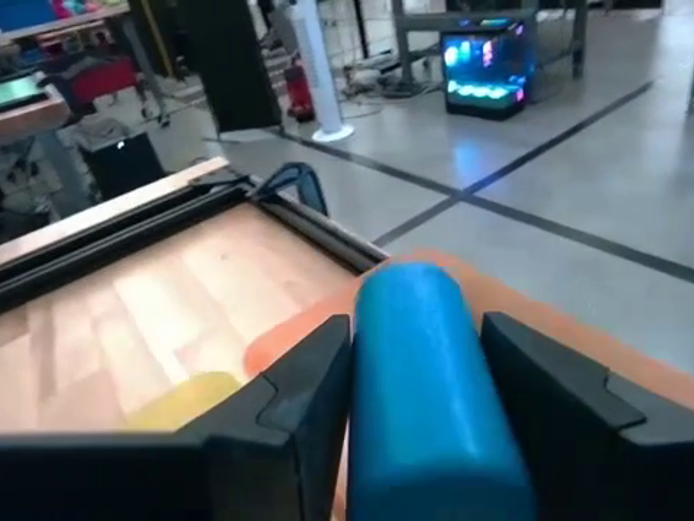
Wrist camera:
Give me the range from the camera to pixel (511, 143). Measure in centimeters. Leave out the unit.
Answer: 249
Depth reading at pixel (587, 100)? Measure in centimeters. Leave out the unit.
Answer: 276
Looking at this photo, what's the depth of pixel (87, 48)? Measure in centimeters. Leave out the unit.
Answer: 368
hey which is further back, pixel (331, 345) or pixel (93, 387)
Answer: pixel (93, 387)
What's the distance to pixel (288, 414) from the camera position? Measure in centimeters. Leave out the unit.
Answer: 6
